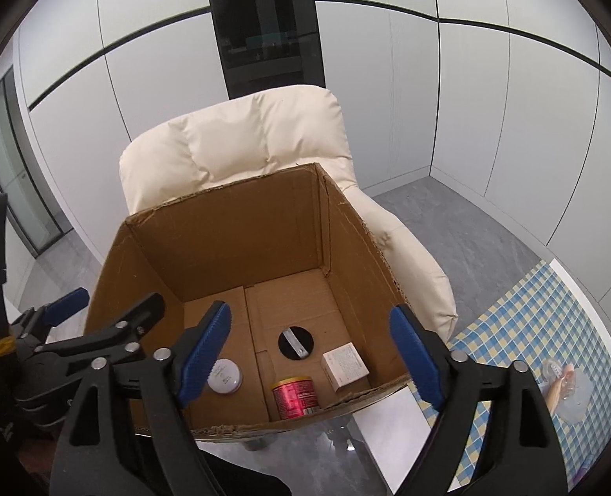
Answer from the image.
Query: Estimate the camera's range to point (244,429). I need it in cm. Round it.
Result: 11
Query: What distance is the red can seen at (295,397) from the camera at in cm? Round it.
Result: 25
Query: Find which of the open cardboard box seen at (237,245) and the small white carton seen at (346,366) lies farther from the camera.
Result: open cardboard box
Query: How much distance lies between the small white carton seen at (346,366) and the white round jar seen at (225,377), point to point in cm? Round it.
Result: 18
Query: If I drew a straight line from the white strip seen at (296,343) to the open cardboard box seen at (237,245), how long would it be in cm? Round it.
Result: 17
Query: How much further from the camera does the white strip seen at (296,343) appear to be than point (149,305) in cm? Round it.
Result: 22
